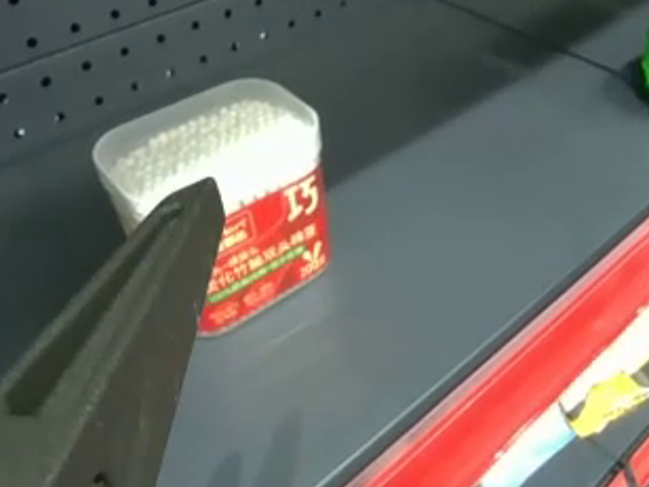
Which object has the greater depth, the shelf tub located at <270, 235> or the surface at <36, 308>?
That would be the surface at <36, 308>.
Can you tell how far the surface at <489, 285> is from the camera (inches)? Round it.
Estimated at 13 inches.
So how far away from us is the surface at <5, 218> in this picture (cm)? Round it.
Its depth is about 43 centimetres.
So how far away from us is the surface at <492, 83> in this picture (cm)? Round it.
The surface at <492, 83> sits about 48 centimetres away.
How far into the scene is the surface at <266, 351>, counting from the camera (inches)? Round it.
Around 13 inches.
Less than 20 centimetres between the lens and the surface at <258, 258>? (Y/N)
N
